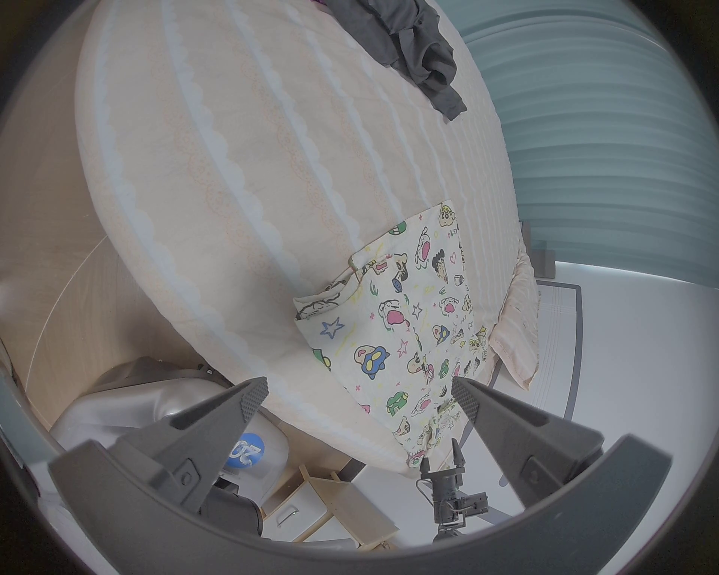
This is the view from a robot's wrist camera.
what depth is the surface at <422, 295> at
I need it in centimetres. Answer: Around 29.0 centimetres
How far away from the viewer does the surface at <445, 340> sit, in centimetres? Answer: Around 35.4 centimetres
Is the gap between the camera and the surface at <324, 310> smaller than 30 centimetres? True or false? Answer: True
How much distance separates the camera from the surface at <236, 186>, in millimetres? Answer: Around 123 millimetres
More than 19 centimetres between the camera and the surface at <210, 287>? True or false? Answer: False
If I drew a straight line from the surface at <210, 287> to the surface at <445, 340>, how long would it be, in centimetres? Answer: Around 37.8 centimetres
